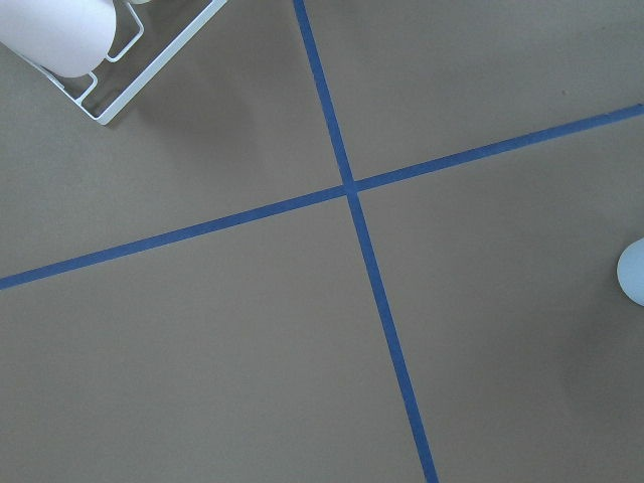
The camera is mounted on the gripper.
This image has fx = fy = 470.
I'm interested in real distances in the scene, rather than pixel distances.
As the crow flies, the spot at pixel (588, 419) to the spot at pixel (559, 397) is 28 millimetres.
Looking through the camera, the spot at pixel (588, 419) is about 384 millimetres away.
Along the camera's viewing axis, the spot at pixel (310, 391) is 398 millimetres out.
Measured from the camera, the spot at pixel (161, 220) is 422 millimetres away.
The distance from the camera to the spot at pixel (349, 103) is 424 millimetres.
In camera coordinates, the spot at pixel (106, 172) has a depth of 430 millimetres.
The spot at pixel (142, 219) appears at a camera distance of 423 millimetres.
